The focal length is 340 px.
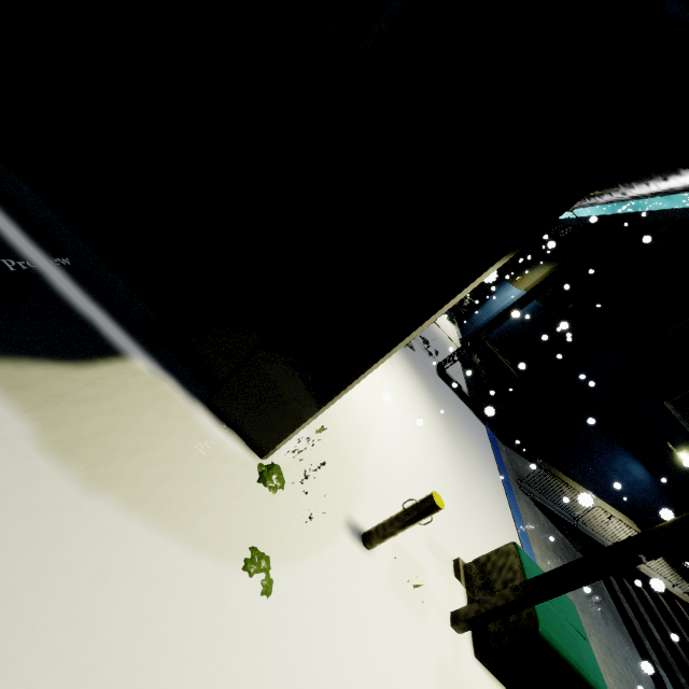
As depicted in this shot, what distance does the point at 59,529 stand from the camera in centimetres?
234

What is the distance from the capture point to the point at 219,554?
2.98m

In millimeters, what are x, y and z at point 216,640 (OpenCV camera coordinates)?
(-954, 2210, 2576)

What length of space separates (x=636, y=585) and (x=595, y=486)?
13.4ft

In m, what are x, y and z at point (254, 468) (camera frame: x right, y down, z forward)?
(-1.00, 1.39, 3.84)

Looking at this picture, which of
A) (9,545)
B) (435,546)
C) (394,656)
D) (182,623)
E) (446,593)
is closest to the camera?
(9,545)

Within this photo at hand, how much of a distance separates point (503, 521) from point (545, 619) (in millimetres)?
4481

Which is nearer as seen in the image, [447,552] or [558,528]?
[447,552]

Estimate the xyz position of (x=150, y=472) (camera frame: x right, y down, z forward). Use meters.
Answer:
(-1.69, 1.11, 3.00)

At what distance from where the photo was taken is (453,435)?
999cm

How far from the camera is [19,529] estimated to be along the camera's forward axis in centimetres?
220

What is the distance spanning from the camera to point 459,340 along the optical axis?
23.7m

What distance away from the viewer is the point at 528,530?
9.22 meters

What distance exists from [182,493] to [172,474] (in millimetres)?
198

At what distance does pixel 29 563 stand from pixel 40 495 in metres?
0.43

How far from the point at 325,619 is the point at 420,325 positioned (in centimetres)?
294

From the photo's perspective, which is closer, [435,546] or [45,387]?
[45,387]

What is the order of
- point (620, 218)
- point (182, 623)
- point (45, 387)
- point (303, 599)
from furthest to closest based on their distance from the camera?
1. point (620, 218)
2. point (303, 599)
3. point (45, 387)
4. point (182, 623)

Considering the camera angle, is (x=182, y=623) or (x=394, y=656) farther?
(x=394, y=656)

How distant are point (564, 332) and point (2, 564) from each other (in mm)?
17953

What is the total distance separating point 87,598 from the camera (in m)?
2.22

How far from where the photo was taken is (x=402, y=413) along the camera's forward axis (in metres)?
8.27

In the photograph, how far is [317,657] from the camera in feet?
9.86
